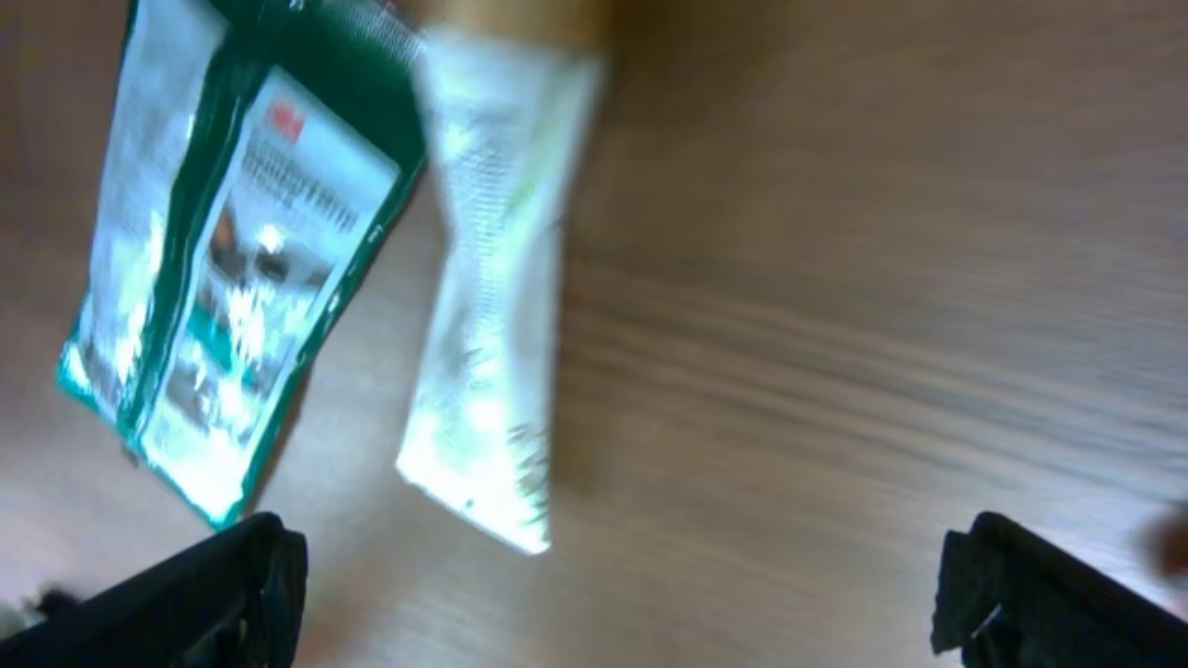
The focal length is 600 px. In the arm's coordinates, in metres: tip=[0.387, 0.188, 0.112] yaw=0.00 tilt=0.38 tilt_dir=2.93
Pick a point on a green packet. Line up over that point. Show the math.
Green packet: at (266, 160)
Spot straight below the gripper: (721, 321)
Error right in the picture: about -0.176 m
Error up in the picture: about 0.048 m
Picture right, in the arm's axes = (cos(yaw), sin(yaw)) = (cos(0.00), sin(0.00)) = (1.000, 0.000)
Picture up, in the arm's axes = (-sin(yaw), cos(yaw)) = (0.000, 1.000)
Move = error right * picture right + error up * picture up = -0.176 * (1.000, 0.000) + 0.048 * (0.000, 1.000) = (-0.176, 0.048) m
Target = tip + move = (0.387, 0.188) + (-0.176, 0.048) = (0.211, 0.236) m
Distance to move = sqrt((-0.176)^2 + 0.048^2) = 0.182 m
Lined up before moving (within 0.02 m)? 0.182 >= 0.02, so no
